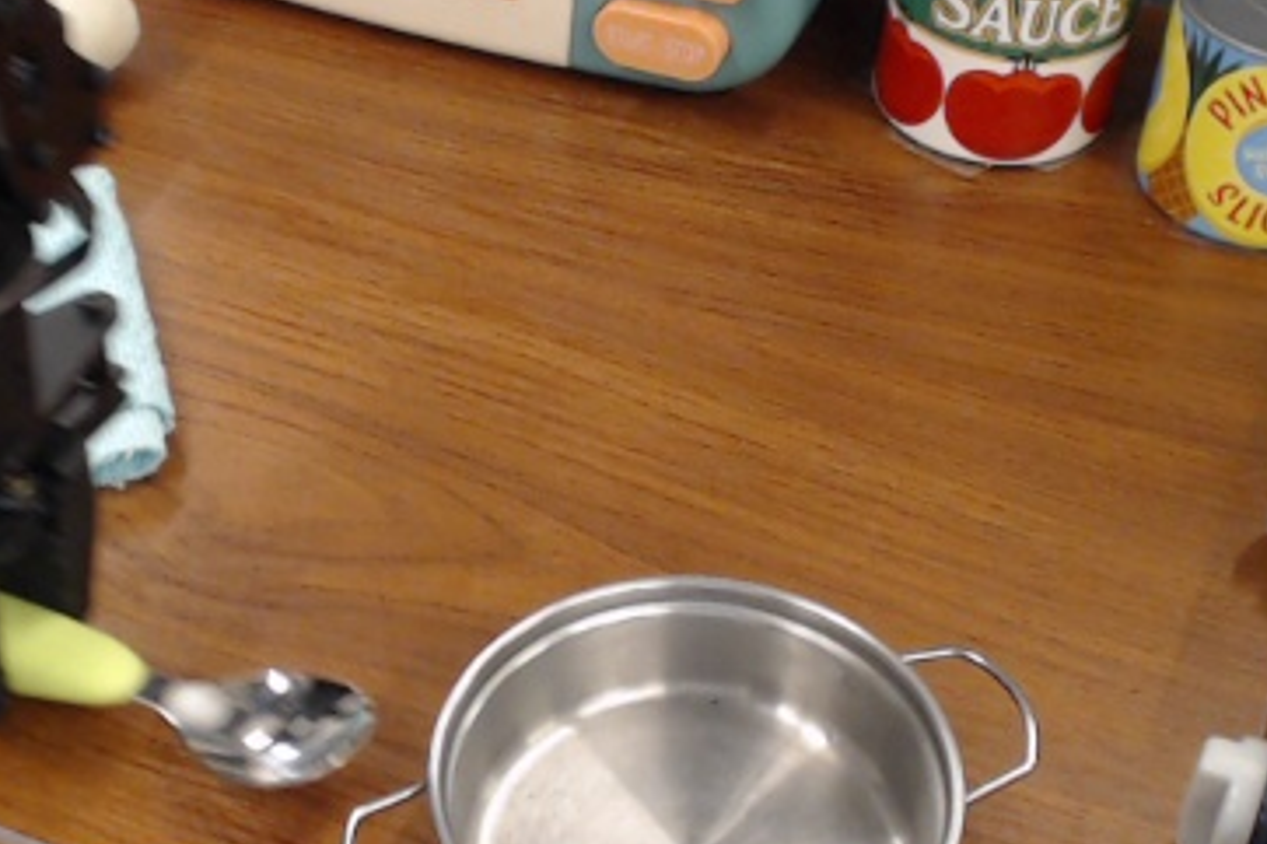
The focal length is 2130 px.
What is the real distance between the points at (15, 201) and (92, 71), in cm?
3.0
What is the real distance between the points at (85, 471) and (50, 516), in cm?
1.3
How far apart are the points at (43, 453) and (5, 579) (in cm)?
4.2
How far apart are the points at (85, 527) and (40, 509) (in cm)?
1.1
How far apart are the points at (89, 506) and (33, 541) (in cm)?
1.6
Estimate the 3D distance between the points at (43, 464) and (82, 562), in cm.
2.9
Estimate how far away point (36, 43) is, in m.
0.355
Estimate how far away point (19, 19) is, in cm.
34.6
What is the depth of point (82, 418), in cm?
44.4
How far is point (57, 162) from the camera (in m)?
0.377
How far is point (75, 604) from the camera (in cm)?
46.5
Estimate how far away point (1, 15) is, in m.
0.339
